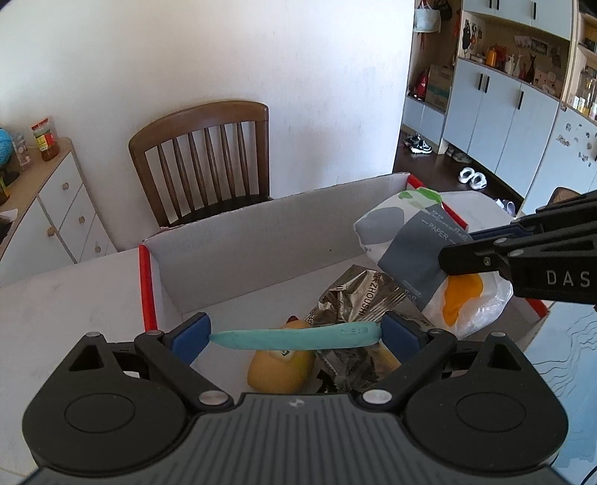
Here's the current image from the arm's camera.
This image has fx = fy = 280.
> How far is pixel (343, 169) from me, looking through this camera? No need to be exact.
Maybe 114 cm.
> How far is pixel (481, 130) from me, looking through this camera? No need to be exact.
Maybe 168 cm.
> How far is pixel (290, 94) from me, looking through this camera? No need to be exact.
Maybe 85 cm.
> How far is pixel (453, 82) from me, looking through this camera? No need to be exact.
Maybe 174 cm.
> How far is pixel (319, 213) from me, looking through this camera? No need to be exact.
Maybe 26 cm.
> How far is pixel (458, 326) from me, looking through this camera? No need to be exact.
Maybe 14 cm.
